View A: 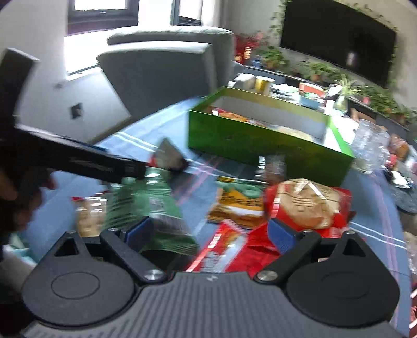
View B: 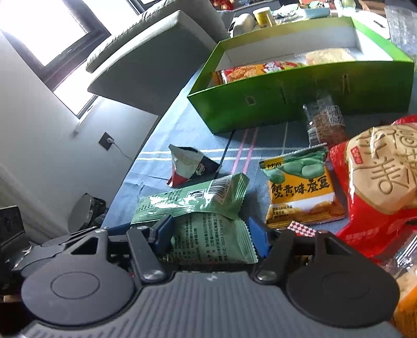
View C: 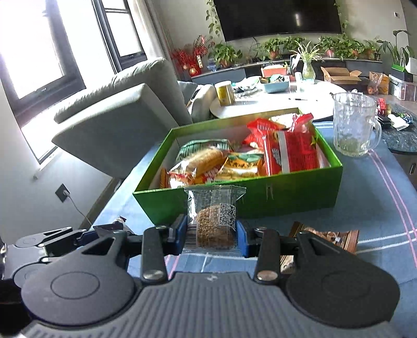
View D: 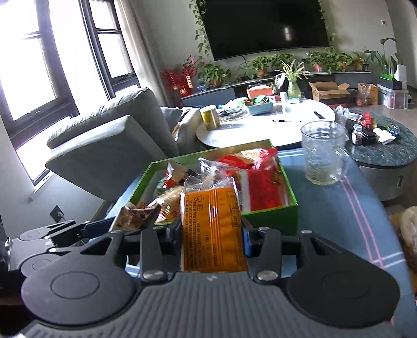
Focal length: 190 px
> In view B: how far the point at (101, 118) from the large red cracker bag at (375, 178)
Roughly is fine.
121 centimeters.
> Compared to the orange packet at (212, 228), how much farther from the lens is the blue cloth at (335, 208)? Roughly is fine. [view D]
14 centimeters.
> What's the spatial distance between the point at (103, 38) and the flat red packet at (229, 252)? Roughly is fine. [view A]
143 centimeters.
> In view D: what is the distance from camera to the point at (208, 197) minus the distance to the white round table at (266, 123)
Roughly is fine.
-73 centimeters.
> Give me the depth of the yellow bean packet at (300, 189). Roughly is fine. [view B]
14 centimeters.
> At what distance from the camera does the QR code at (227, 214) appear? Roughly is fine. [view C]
12 centimeters.
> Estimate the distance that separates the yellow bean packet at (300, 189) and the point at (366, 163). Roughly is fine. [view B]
6 centimeters.
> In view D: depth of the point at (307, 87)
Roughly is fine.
191 centimeters.
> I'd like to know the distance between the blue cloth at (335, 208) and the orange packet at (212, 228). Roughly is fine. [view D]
24 centimeters.
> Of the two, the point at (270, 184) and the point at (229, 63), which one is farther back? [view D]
The point at (229, 63).
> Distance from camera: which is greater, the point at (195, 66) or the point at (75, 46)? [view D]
The point at (195, 66).
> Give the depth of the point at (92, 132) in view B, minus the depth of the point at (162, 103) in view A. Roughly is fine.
16 centimeters.
